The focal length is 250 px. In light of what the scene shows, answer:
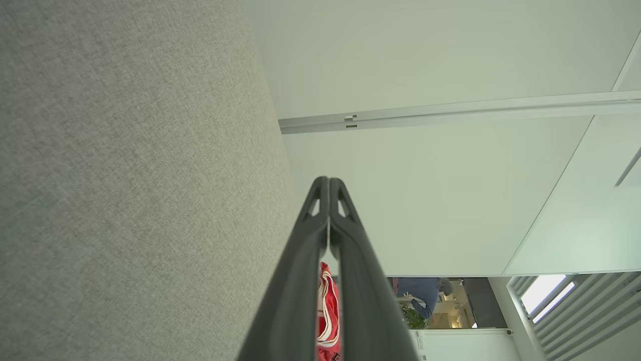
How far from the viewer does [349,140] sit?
2.613 feet

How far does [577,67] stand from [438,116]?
1.190 ft

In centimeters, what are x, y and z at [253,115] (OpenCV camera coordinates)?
(-7.9, -6.6, 28.4)

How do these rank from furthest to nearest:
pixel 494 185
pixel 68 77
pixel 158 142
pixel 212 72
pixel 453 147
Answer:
pixel 494 185 > pixel 453 147 > pixel 212 72 > pixel 158 142 > pixel 68 77

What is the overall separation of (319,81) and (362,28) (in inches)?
6.61

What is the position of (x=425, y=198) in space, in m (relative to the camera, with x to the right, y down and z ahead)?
(0.405, 0.103, 0.949)

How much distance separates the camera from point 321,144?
2.667 feet

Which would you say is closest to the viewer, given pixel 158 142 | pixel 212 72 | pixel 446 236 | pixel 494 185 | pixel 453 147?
pixel 158 142

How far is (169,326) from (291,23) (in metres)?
0.634

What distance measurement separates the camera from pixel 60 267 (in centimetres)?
10.0

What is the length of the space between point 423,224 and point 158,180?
42.07 inches

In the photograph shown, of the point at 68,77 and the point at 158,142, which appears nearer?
the point at 68,77

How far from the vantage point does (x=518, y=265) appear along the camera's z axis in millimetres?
1168

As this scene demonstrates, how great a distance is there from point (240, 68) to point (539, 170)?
100.2cm

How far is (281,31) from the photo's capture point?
1.973ft

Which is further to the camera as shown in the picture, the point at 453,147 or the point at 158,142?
the point at 453,147

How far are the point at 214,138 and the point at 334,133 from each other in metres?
0.597

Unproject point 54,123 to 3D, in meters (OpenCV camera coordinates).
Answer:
(-0.115, -0.021, 0.098)

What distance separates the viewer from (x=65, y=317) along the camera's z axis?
0.101 metres

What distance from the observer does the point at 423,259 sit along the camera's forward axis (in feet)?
3.972

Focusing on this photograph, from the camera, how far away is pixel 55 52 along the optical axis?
9.8 centimetres

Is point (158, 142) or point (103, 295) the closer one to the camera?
point (103, 295)

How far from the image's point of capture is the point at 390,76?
657mm
